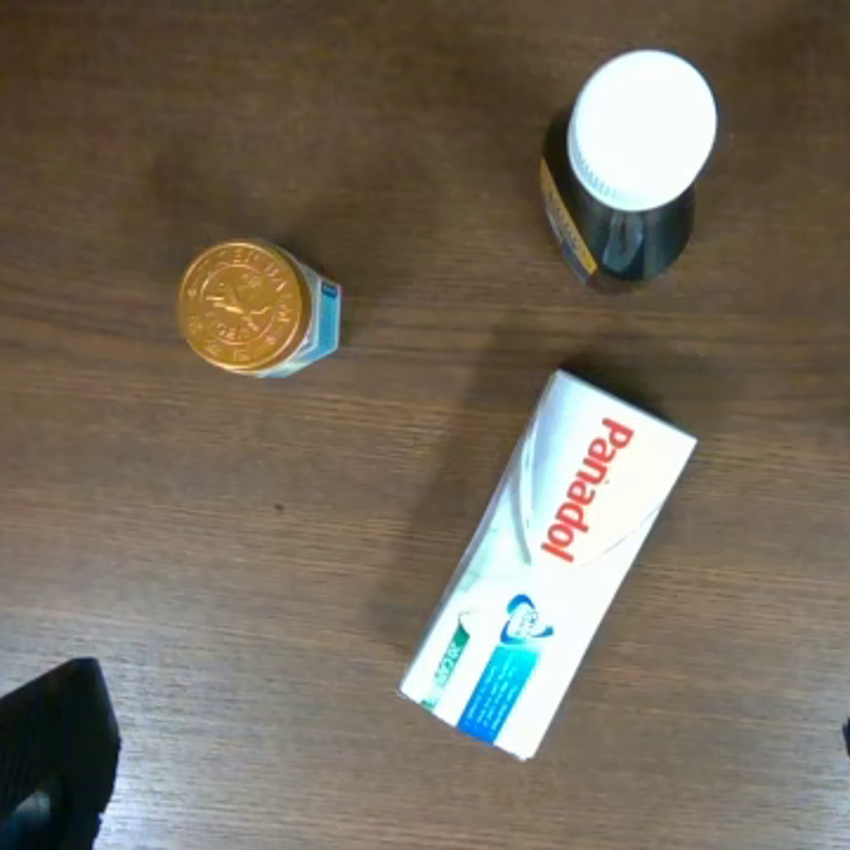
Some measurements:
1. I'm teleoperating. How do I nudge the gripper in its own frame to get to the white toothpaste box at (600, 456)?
The fingertips will meet the white toothpaste box at (600, 456) after a gripper-frame move of 3.5 cm to the right, 4.4 cm down and 14.6 cm forward.
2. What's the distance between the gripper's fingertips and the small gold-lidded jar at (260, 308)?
Approximately 16.3 cm.
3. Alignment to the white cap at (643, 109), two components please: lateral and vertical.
Needs 3.2 cm to the right and 6.1 cm up to point at the white cap at (643, 109).
